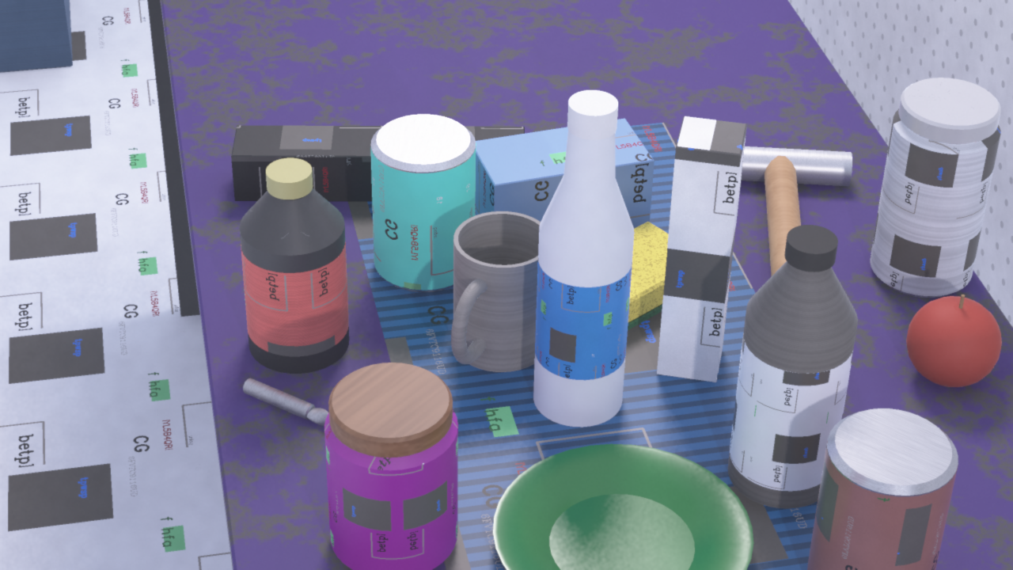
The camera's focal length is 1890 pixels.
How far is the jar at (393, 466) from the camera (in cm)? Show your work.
Real span ≈ 7.6 cm
Opposite edges: (326, 466), (457, 466)
Span in the image = 457 - 326 = 131 px
Distance = focal length * real span / span in the image = 1890 * 7.6 / 131 = 109.6 cm
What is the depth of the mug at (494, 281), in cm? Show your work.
Real span ≈ 10.9 cm
Opposite edges: (491, 370), (497, 211)
Span in the image = sqrt((497 - 491)^2 + (370 - 211)^2) = 159 px
Distance = focal length * real span / span in the image = 1890 * 10.9 / 159 = 129.6 cm
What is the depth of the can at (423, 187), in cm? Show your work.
Real span ≈ 12.7 cm
Opposite edges: (423, 114), (423, 291)
Span in the image = 291 - 114 = 177 px
Distance = focal length * real span / span in the image = 1890 * 12.7 / 177 = 135.6 cm
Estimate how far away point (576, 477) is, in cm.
119.6
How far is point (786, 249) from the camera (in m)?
1.112
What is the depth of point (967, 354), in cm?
125.5
